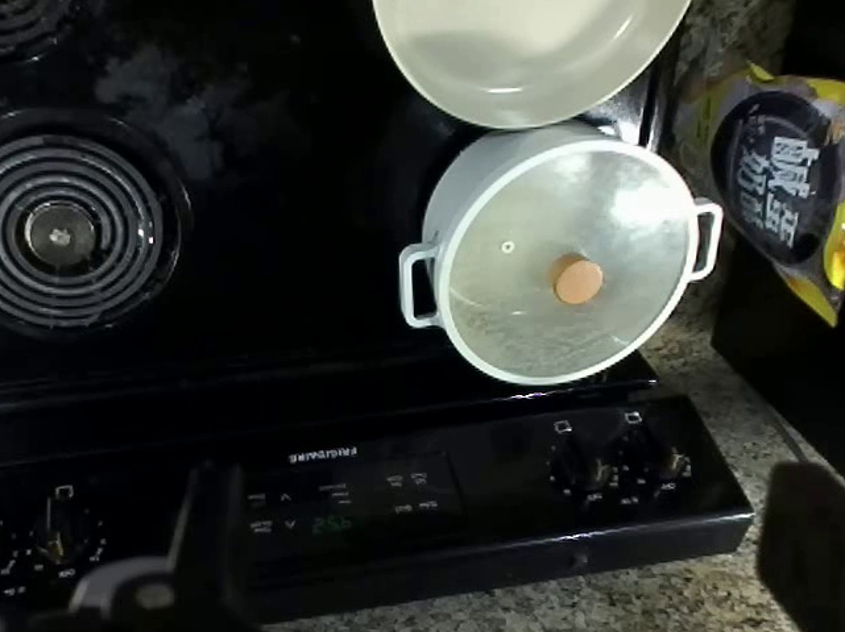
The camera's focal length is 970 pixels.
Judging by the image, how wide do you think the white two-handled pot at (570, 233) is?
241 mm

